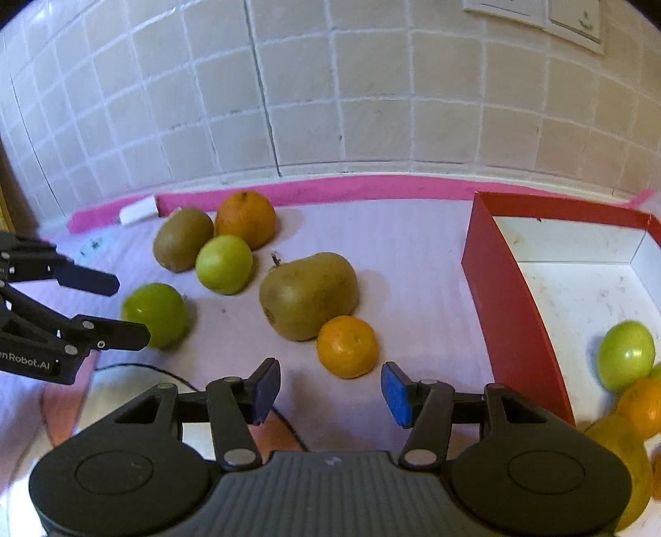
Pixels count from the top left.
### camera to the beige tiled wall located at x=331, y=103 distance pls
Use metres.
0.278

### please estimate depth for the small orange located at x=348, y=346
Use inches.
6.9

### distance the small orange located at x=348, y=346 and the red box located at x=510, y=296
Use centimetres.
9.6

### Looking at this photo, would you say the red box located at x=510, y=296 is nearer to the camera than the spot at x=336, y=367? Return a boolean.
true

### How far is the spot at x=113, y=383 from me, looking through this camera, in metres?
0.194

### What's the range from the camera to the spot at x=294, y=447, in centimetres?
15.9

